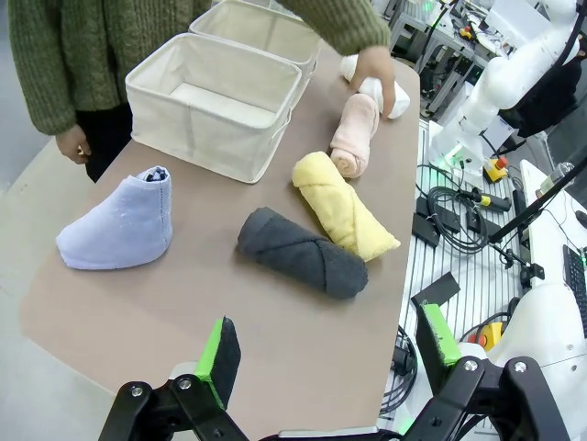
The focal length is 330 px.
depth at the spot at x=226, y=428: 7.9 cm
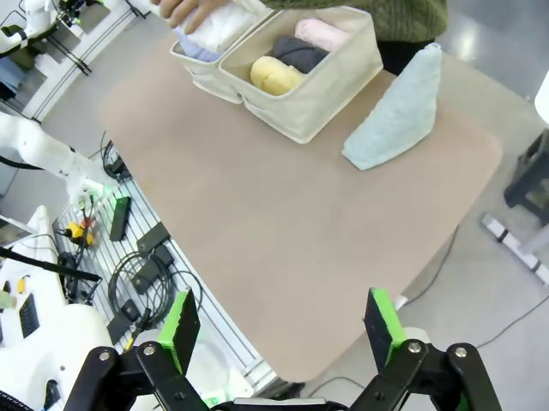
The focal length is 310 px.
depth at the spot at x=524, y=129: 127.7 cm
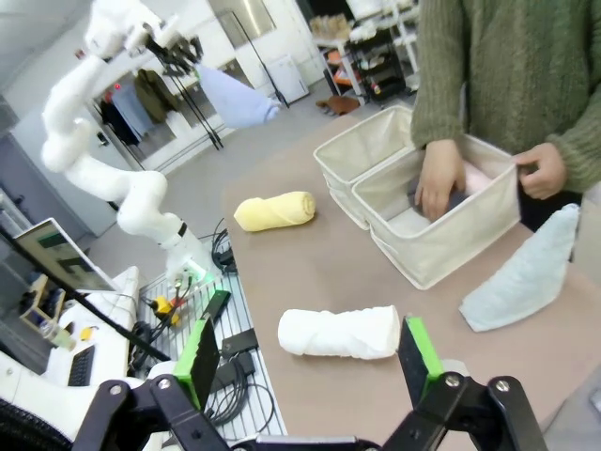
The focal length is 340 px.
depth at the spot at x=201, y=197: 337.7 cm
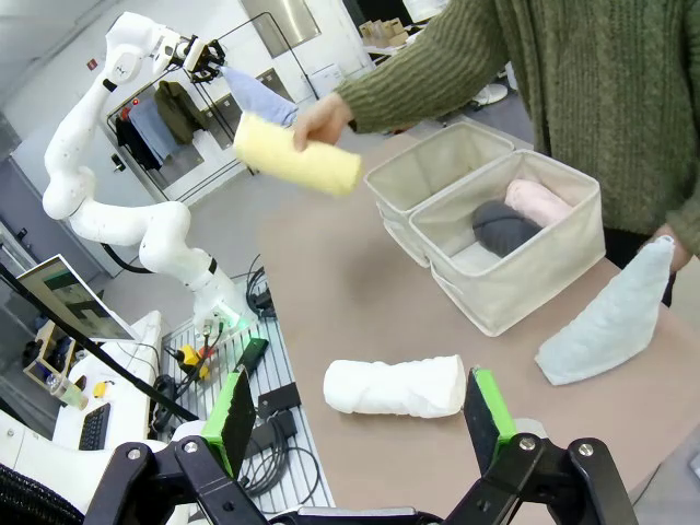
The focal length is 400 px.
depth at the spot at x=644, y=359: 45.5 cm
